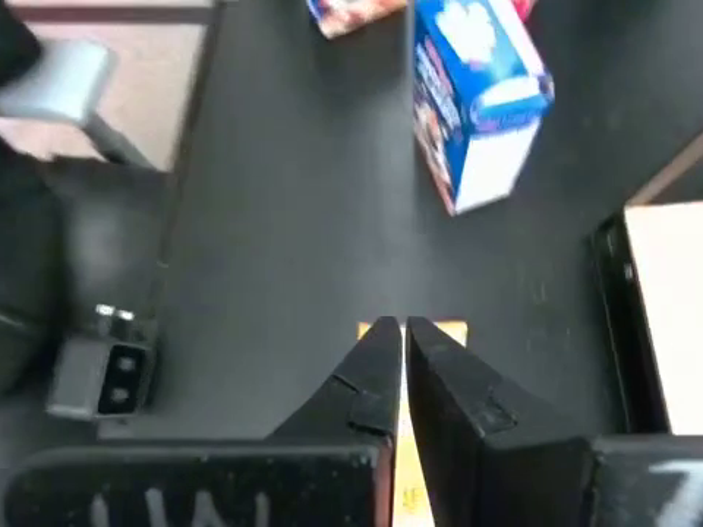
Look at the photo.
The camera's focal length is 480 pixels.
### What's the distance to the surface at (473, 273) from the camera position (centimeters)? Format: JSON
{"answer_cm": 30.4}

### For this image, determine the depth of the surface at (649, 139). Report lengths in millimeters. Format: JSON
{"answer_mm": 313}

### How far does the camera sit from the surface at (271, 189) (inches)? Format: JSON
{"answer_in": 13.3}

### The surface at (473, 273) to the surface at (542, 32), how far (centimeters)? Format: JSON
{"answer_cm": 19.2}

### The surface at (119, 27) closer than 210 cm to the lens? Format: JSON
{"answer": true}

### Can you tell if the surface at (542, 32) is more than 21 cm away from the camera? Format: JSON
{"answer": true}

